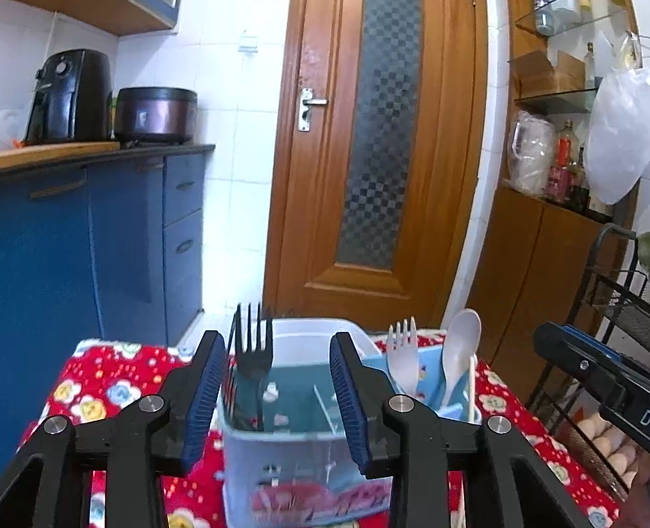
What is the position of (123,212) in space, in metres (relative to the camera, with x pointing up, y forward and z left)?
(0.128, 0.716, 0.499)

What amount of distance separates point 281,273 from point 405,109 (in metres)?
0.892

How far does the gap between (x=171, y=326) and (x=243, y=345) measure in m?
1.118

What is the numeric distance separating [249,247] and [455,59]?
1242 millimetres

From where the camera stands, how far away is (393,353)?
231 millimetres

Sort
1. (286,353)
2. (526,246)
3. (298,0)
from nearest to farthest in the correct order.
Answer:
(286,353)
(526,246)
(298,0)

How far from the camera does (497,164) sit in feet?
4.042

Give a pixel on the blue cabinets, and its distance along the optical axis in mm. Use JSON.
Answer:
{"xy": [18, 289], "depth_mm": 377}

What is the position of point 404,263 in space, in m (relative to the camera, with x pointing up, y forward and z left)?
(0.002, 1.460, -0.356)

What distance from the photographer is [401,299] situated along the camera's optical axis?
59.50 inches

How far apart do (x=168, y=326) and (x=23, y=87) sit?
102.1cm

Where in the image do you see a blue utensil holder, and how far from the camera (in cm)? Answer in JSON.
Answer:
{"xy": [302, 477], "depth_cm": 16.7}

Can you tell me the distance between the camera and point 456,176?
4.347 feet

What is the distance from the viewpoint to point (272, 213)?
137.3 cm

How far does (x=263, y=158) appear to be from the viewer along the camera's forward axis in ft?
4.278

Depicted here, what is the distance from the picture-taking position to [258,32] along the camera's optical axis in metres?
1.110

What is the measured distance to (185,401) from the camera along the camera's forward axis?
0.249 ft

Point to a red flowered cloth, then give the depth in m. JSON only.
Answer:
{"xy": [109, 380], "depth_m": 0.311}

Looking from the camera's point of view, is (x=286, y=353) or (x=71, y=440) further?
(x=286, y=353)

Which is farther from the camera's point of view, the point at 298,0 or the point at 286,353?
the point at 298,0

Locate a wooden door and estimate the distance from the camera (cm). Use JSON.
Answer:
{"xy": [373, 117], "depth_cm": 125.4}
